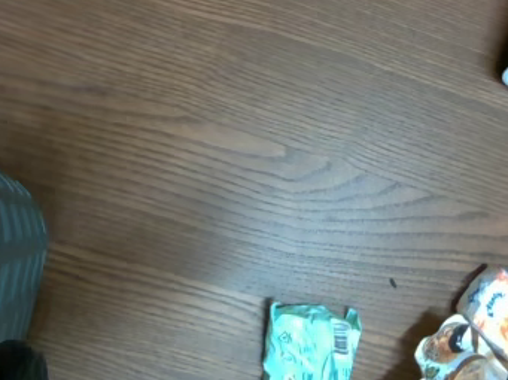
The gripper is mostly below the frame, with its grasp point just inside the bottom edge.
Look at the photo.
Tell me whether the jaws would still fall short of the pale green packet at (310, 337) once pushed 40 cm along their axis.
No.

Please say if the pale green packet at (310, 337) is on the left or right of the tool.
right

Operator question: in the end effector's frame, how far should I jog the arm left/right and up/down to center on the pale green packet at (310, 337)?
Right by 3.0 cm; down by 18.4 cm.

